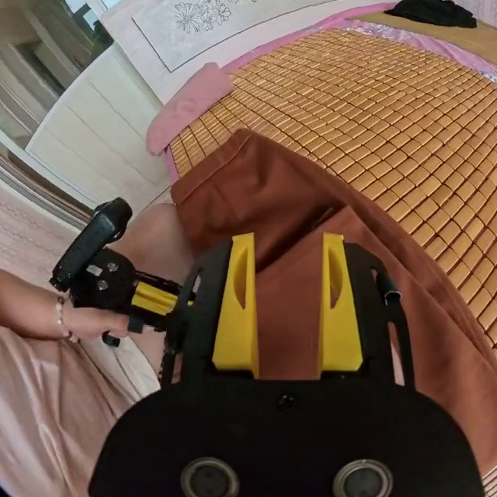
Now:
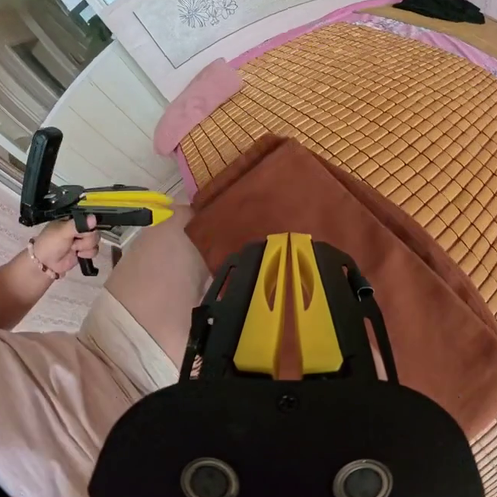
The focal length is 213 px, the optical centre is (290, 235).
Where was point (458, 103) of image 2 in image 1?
[441, 101]
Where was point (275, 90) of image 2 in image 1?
[262, 93]
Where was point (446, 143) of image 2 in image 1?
[426, 139]
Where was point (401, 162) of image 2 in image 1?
[378, 158]
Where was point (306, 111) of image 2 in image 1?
[288, 111]
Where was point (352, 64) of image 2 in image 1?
[338, 67]
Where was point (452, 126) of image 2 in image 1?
[433, 123]
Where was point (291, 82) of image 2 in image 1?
[277, 85]
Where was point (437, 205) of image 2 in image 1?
[413, 199]
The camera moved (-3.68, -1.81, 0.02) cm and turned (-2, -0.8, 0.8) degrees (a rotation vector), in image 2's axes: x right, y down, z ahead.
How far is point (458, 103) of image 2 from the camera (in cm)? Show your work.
Match in image 1: (441, 101)
Lens distortion: too large to triangulate
Depth by eye: about 31.2 cm
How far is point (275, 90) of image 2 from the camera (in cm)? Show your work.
Match in image 1: (262, 93)
Lens distortion: too large to triangulate
Depth by eye: about 48.5 cm
